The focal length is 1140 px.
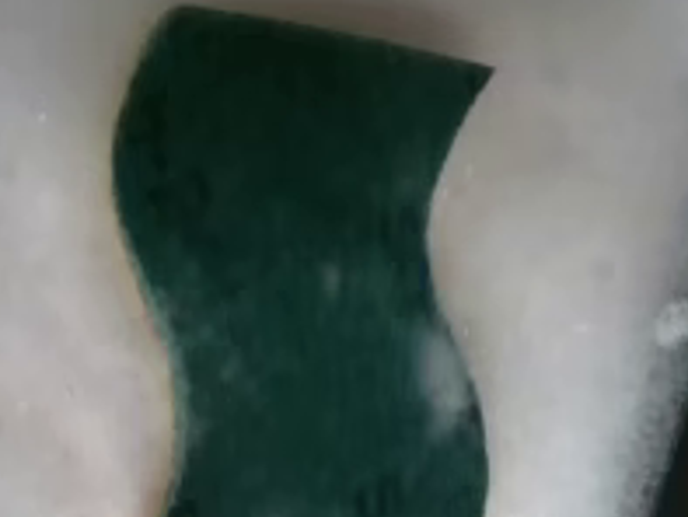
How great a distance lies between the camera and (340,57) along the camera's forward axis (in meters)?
0.231

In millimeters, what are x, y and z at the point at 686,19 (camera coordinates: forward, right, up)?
(252, 77, 54)

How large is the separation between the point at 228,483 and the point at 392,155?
2.88 inches

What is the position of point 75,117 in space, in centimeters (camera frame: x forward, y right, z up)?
(22.8, -4.9, 2.6)

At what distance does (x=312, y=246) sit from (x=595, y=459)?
7.8cm

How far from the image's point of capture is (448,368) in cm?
23.9

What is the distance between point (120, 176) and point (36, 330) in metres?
0.033

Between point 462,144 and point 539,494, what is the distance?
7.8 centimetres

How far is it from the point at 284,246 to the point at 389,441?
0.045m

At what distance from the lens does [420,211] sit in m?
0.238

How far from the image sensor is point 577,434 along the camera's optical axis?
9.59 inches

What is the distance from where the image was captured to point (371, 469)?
0.228 meters

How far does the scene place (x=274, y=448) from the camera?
0.736 feet

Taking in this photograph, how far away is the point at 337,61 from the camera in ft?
0.757

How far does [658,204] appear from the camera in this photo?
0.249 m

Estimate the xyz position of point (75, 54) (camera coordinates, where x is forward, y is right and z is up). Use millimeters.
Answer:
(229, -49, 38)

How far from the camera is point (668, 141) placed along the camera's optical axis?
0.820 ft

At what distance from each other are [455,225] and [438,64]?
0.034 metres
